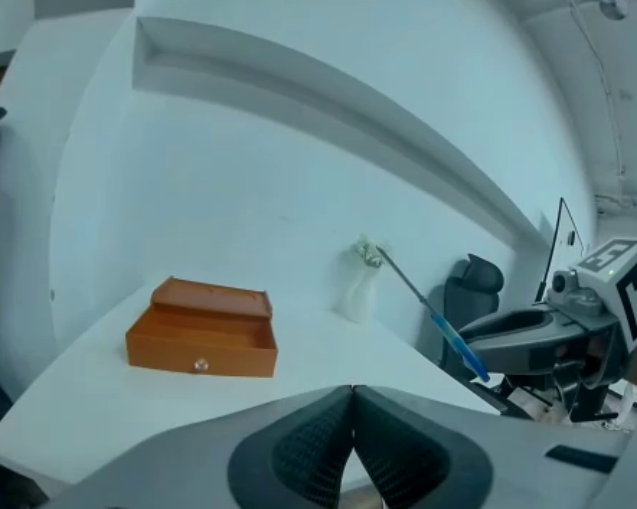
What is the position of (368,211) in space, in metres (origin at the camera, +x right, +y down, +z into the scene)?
(0.196, -0.177, 0.856)

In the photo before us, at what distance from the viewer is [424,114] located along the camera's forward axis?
0.69 m

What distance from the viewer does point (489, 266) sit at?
40.79 inches

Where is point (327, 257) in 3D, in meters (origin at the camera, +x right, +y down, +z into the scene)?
(0.035, 0.010, 0.832)

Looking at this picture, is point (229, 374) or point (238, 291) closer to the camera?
point (229, 374)

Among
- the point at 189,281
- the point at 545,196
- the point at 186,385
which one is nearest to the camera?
the point at 186,385

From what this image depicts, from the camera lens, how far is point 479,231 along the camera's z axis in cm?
110.7

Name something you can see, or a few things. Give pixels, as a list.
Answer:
- scissors [430,306]

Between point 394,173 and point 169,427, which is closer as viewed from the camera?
point 169,427

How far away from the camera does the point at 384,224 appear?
0.89 meters

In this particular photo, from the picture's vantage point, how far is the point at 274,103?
69.1cm

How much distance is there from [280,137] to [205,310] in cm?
59.4

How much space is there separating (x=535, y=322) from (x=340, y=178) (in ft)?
2.48

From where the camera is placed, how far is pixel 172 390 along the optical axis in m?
0.27

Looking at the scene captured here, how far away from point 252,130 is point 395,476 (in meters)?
0.84

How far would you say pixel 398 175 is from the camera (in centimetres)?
87.6

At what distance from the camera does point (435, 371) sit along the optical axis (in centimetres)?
48.8

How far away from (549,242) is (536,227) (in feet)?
1.40
